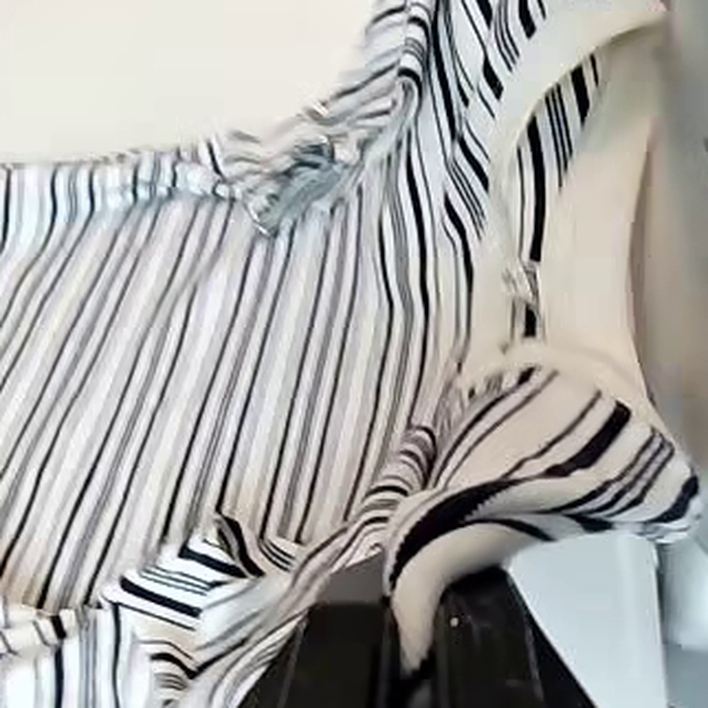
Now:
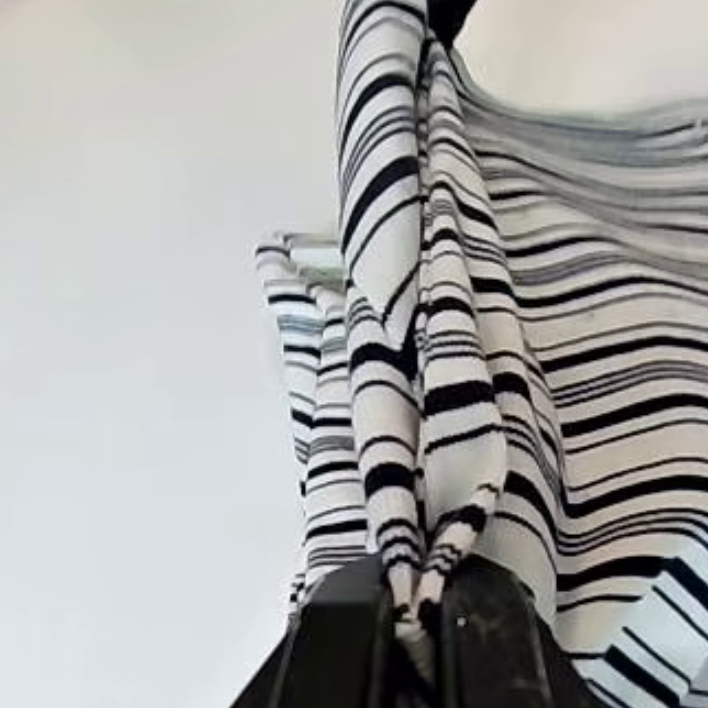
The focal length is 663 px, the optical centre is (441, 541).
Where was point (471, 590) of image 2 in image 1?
on the gripper
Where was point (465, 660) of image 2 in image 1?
on the gripper
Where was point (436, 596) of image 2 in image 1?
on the gripper
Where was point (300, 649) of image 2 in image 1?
on the gripper
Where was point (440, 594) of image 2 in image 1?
on the gripper
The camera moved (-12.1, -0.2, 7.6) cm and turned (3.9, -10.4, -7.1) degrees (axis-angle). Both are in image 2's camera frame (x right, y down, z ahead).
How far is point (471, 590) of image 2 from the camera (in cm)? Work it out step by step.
In image 1: it moves with the camera, so can't triangulate
Estimated depth ~ 7.7 cm
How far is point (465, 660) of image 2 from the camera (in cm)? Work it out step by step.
In image 1: it moves with the camera, so can't triangulate
Estimated depth ~ 6.8 cm
